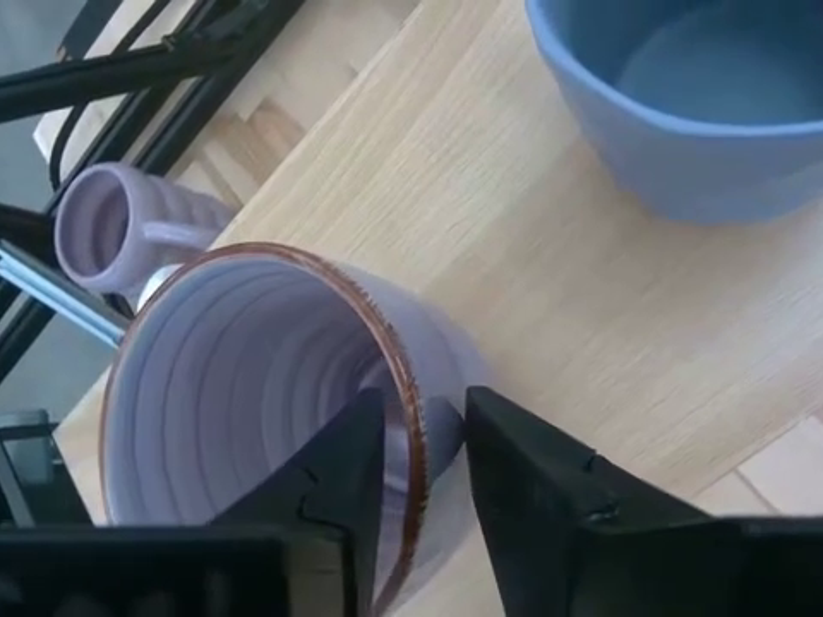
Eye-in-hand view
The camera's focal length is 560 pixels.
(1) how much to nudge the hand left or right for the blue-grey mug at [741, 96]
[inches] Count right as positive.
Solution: +4.1
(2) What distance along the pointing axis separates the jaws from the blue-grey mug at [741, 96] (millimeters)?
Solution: 86
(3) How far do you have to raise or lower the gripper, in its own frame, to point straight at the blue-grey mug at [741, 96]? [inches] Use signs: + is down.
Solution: -2.3
